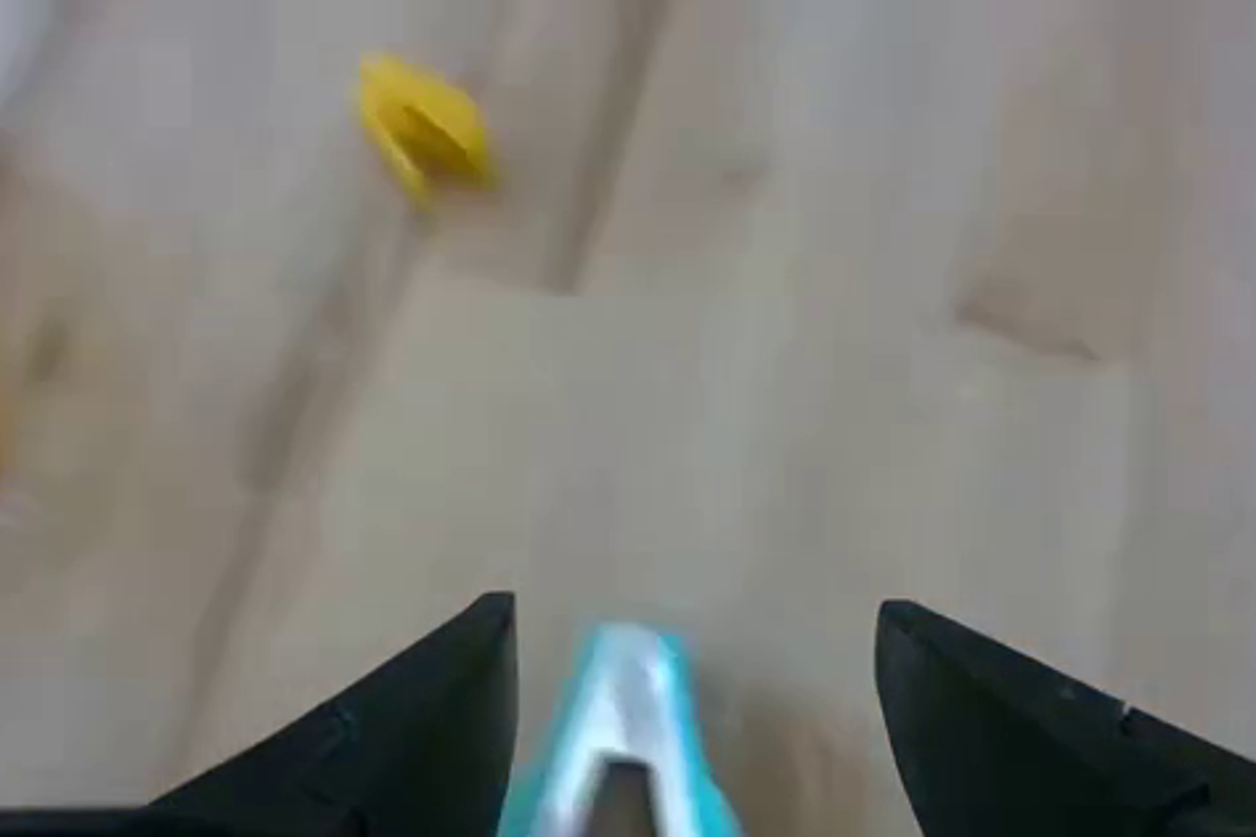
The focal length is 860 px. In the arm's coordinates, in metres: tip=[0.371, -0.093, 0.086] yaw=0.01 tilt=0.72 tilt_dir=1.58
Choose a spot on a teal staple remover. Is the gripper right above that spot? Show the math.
Teal staple remover: pixel (624, 700)
Spot straight below the gripper: (671, 711)
Gap right in the picture ≈ -0.010 m
Gap up in the picture ≈ 0.003 m
Picture right, in the arm's axes = (cos(yaw), sin(yaw)) = (cos(0.01), sin(0.01)) = (1.000, 0.010)
Picture up, in the arm's axes = (-sin(yaw), cos(yaw)) = (-0.010, 1.000)
Move = gap right * picture right + gap up * picture up = -0.010 * (1.000, 0.010) + 0.003 * (-0.010, 1.000) = (-0.010, 0.003) m
Goal = tip + move = (0.371, -0.093) + (-0.010, 0.003) = (0.361, -0.090) m
Distance to move = sqrt((-0.010)^2 + 0.003^2) = 0.010 m
Lined up (within 0.02 m)? 0.010 < 0.02, so yes
